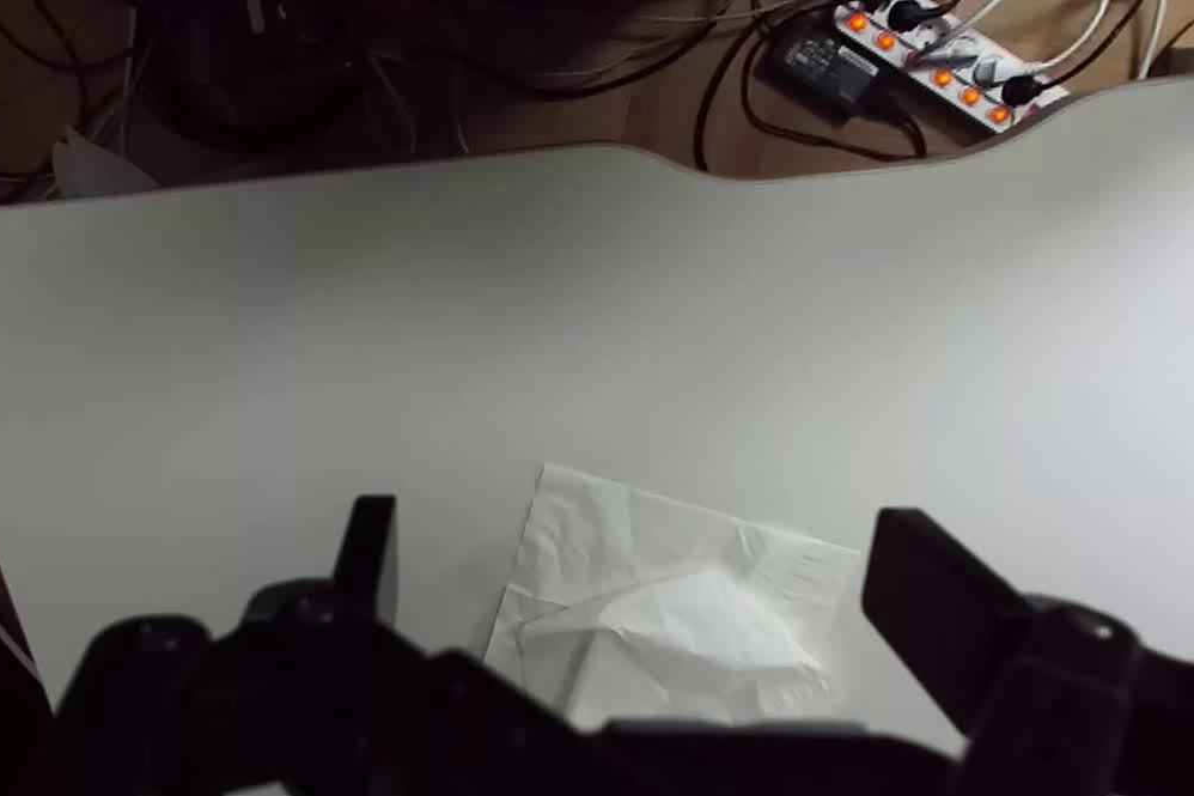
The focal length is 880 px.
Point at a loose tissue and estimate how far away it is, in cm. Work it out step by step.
Location: (659, 599)
Endpoints: (508, 579), (832, 670)
Apparent span = √((832 - 508)² + (670 - 579)²) = 337 px
True span ≈ 22.8 cm
Distance = focal length · true span / apparent span = 880 · 22.8 / 337 = 59.5 cm
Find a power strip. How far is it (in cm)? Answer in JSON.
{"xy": [946, 77], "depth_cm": 122.3}
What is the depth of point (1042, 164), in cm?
48.2
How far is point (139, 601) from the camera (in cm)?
67.0
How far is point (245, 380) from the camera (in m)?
0.59
